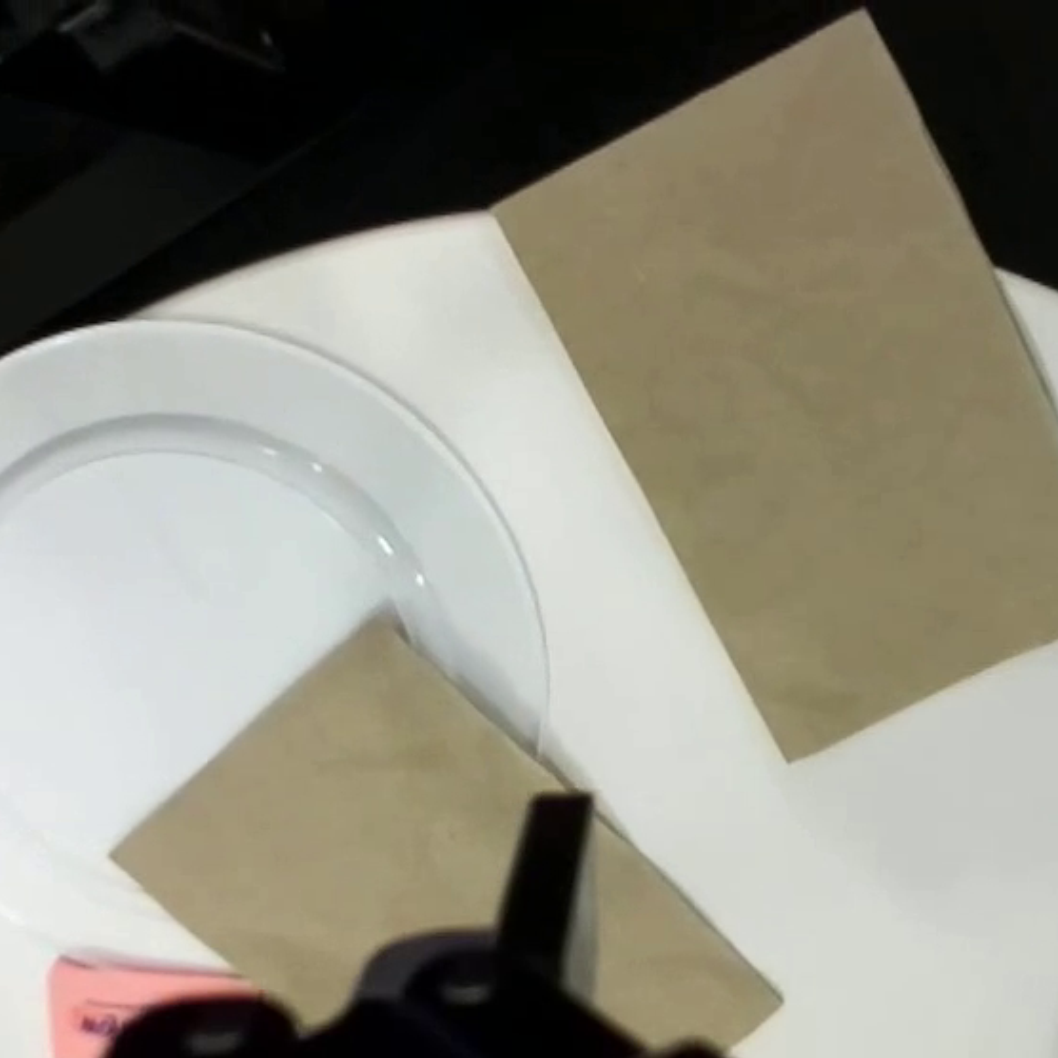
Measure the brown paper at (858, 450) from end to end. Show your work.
Real size ≈ 16.1 cm
Edge pixels: (678, 109), (975, 671)
Size in pixels = sqrt((975 - 678)^2 + (671 - 109)^2) = 636 px
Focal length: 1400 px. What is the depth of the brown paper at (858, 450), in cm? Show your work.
Distance = focal length * real size / size in pixels = 1400 * 16.1 / 636 = 35.4 cm
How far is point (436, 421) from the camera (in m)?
0.36
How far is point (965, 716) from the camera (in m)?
0.38
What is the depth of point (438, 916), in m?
0.39
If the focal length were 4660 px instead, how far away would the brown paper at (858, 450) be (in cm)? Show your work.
Distance = focal length * real size / size in pixels = 4660 * 16.1 / 636 = 118.0 cm
